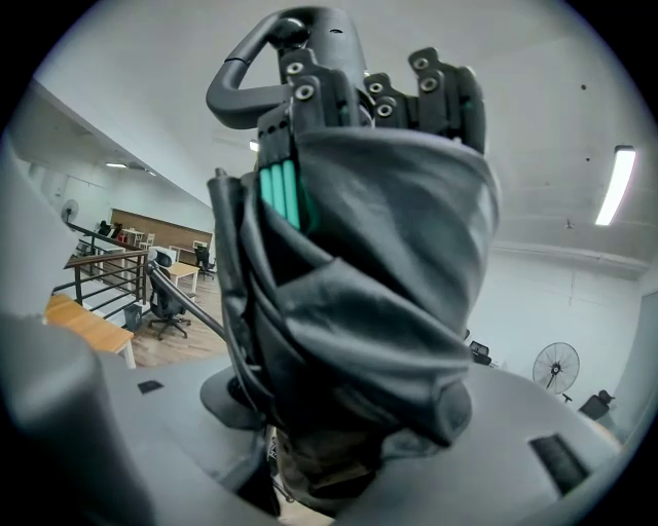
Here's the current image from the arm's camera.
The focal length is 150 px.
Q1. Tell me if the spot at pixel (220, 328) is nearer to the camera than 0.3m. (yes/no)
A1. yes

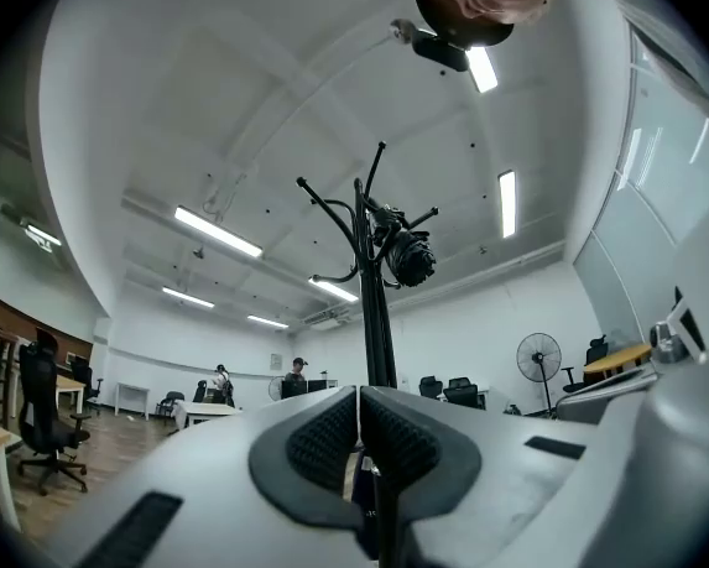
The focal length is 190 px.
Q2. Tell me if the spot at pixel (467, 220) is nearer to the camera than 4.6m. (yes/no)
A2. yes

